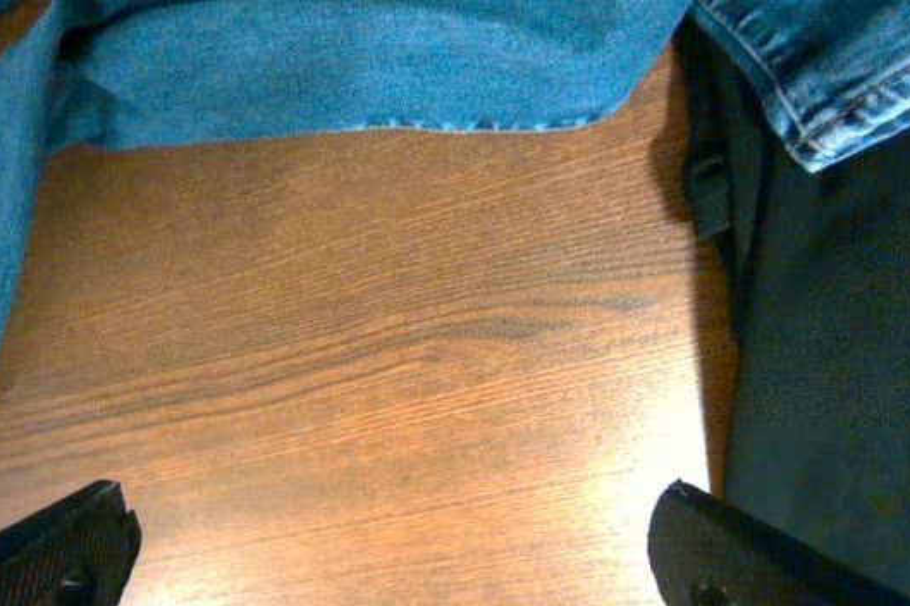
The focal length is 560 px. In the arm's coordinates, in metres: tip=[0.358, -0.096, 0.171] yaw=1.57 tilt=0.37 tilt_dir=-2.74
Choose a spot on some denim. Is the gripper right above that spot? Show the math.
Denim: pixel (129, 74)
Going straight down, the gripper lands at: (447, 349)
Offset right in the picture ≈ -0.140 m
Offset up in the picture ≈ 0.124 m
Picture right, in the arm's axes = (cos(yaw), sin(yaw)) = (cos(1.57), sin(1.57)) = (0.001, 1.000)
Picture up, in the arm's axes = (-sin(yaw), cos(yaw)) = (-1.000, 0.001)
Move = offset right × picture right + offset up × picture up = -0.140 × (0.001, 1.000) + 0.124 × (-1.000, 0.001) = (-0.124, -0.140) m
New position = tip + move = (0.358, -0.096) + (-0.124, -0.140) = (0.234, -0.236) m
Length of the move = √((-0.124)² + (-0.140)²) = 0.187 m
Lined up (within 0.02 m)? 0.187 ≥ 0.02, so no
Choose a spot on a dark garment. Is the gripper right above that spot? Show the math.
Dark garment: pixel (830, 238)
Going straight down, the gripper lands at: (447, 349)
Offset right in the picture ≈ 0.145 m
Offset up in the picture ≈ 0.052 m
Picture right, in the arm's axes = (cos(yaw), sin(yaw)) = (cos(1.57), sin(1.57)) = (0.001, 1.000)
Picture up, in the arm's axes = (-sin(yaw), cos(yaw)) = (-1.000, 0.001)
Move = offset right × picture right + offset up × picture up = 0.145 × (0.001, 1.000) + 0.052 × (-1.000, 0.001) = (-0.052, 0.145) m
New position = tip + move = (0.358, -0.096) + (-0.052, 0.145) = (0.306, 0.049) m
Length of the move = √((-0.052)² + 0.145²) = 0.154 m
Lined up (within 0.02 m)? 0.154 ≥ 0.02, so no
